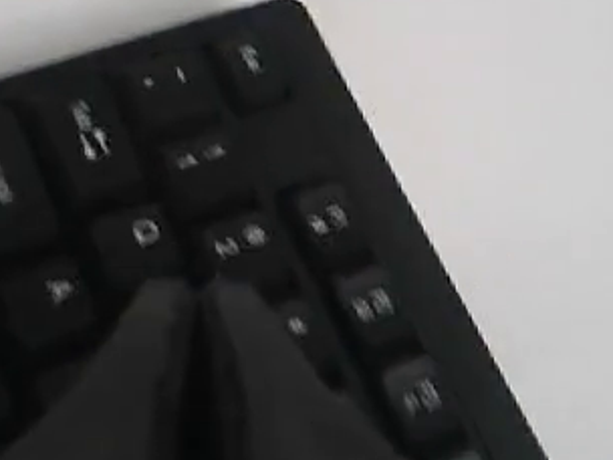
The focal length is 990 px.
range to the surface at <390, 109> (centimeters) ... 23.8
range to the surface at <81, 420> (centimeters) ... 8.2
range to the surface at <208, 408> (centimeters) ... 9.8
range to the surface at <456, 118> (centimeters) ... 24.3
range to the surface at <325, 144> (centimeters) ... 20.4
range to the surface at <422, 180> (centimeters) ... 23.5
